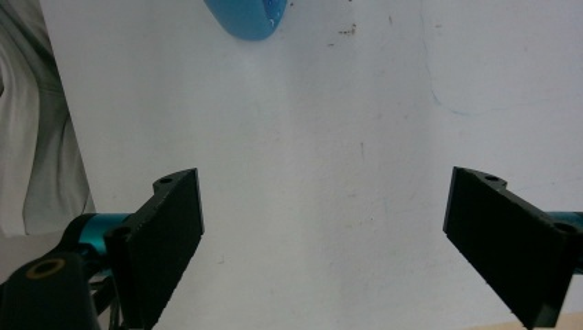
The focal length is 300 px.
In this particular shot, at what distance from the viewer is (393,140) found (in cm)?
25.0

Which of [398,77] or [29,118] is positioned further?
[29,118]

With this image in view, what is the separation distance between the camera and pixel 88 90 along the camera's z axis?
24.7cm

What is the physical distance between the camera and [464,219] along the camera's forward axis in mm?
93

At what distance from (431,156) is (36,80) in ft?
1.442

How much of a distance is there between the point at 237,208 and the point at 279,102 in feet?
0.319

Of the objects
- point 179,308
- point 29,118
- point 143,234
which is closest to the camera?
point 143,234

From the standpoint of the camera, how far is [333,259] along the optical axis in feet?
0.864

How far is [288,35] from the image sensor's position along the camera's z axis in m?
0.240

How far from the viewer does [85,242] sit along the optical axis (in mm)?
70

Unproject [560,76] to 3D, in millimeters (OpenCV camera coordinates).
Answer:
(220, -72, 243)

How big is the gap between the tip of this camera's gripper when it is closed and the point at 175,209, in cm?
5.1

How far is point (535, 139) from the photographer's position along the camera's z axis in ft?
0.817

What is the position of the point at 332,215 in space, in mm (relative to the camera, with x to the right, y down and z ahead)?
(35, 44, 258)

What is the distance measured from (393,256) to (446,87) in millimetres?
150

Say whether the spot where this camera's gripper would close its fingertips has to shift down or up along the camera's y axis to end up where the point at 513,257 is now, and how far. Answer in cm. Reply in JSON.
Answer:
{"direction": "down", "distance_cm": 1.7}

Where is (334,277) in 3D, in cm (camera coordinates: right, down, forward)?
(3.9, 10.0, 26.6)

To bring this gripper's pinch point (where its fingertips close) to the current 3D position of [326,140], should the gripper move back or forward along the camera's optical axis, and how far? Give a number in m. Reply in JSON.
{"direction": "forward", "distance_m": 0.138}

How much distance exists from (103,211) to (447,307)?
0.318m

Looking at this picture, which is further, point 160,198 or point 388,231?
point 388,231

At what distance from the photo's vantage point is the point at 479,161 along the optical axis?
25.2cm

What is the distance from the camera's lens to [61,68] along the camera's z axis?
0.805 ft

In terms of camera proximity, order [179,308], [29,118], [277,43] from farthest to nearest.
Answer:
[29,118] > [179,308] > [277,43]

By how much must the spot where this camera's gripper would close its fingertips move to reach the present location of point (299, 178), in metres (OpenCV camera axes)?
(-0.002, 0.005, 0.142)

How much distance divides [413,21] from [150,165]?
0.247m

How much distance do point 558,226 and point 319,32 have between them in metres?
0.215
